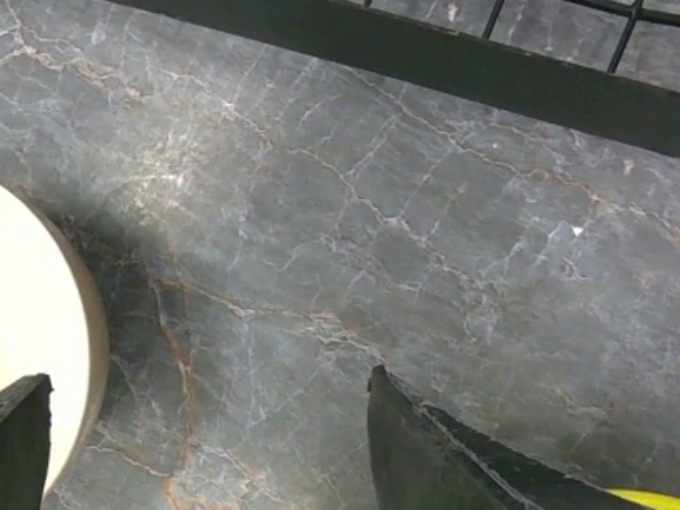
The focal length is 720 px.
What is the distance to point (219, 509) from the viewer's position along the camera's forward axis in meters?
0.241

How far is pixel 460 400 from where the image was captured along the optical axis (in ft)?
0.788

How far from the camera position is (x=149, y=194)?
0.247m

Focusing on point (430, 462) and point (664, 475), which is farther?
point (664, 475)

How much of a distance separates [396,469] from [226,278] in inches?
5.19

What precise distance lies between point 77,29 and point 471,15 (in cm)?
13.4

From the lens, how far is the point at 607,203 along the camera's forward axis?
0.791ft

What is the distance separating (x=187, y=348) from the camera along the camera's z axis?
244 millimetres

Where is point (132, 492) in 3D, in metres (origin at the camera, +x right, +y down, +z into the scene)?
(-0.073, 0.084, 0.243)

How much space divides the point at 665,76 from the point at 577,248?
0.057 m

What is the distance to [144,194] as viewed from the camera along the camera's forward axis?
24.7cm

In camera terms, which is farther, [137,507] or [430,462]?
[137,507]

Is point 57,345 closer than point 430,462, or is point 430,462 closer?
point 430,462

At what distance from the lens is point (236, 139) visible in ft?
0.809

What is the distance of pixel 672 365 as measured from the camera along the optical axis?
238mm

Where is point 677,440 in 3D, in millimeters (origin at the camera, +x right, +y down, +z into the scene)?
(102, 57, 237)

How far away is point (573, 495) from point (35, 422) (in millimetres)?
90

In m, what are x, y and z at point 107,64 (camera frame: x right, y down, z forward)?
(-0.082, -0.067, 0.249)

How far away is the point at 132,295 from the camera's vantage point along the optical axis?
0.246m

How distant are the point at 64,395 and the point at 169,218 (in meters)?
0.071

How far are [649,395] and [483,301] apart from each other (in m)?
0.057
